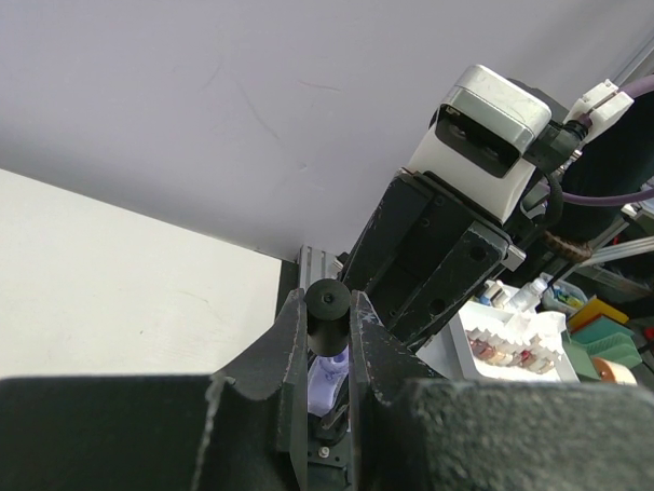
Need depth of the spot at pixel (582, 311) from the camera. About 252.0cm.
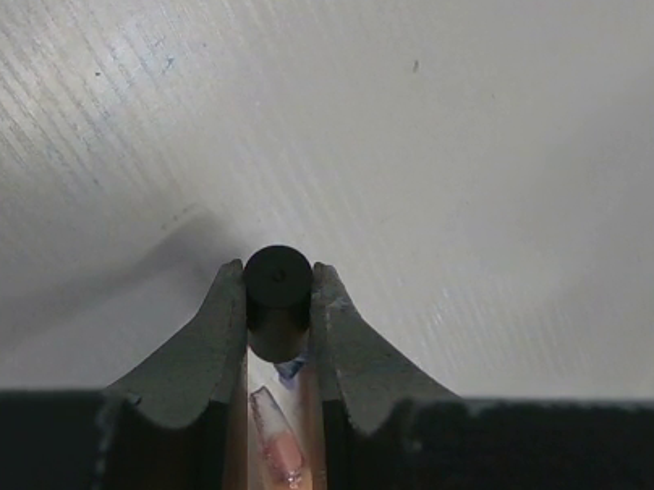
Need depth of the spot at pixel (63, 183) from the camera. About 13.5cm.
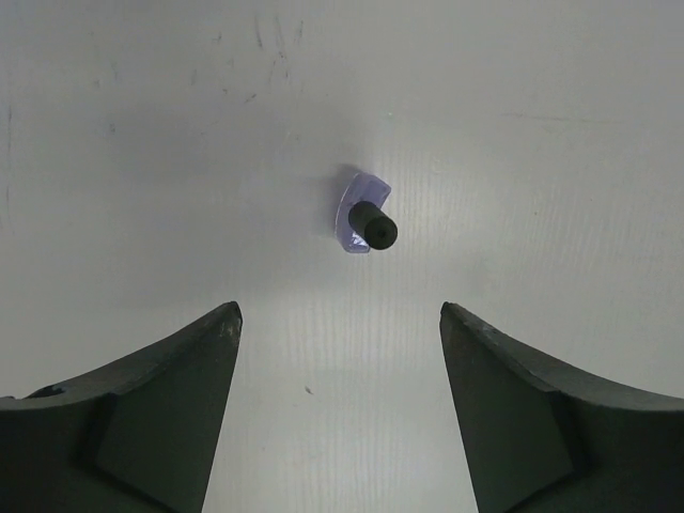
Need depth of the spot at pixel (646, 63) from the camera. About 24.7cm.
